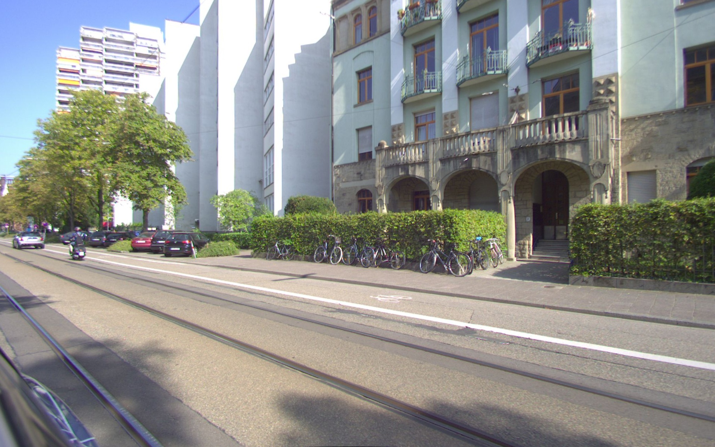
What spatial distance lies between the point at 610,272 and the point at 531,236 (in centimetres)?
645

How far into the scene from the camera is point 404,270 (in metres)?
12.4

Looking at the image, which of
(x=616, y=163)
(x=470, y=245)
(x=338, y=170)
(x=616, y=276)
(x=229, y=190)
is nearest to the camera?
(x=616, y=276)

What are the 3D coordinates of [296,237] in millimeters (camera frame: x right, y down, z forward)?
(-2499, 673, 16718)

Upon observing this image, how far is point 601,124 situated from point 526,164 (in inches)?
101

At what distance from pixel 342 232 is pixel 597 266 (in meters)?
8.57

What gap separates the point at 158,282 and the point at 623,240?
472 inches

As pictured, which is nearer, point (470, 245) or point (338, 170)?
point (470, 245)

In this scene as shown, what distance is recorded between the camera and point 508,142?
14.3 metres

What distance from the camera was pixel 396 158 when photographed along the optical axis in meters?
17.7

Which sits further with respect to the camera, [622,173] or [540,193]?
[540,193]

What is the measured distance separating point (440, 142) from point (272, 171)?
17.1 meters

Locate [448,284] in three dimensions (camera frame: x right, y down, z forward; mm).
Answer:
(2557, 1602, 9867)

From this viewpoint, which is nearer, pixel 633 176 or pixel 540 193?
pixel 633 176

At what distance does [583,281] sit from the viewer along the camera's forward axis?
9088 mm

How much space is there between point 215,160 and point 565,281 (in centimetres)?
3578

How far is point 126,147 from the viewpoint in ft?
90.1

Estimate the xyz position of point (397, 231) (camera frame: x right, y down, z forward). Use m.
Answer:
(1.62, 0.31, 13.07)

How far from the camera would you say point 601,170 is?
12252 millimetres

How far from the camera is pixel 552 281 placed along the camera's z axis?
32.5 ft

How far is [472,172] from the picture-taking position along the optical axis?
16.8m

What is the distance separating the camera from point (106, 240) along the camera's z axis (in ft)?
102

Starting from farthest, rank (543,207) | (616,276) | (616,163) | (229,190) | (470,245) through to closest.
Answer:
(229,190)
(543,207)
(616,163)
(470,245)
(616,276)
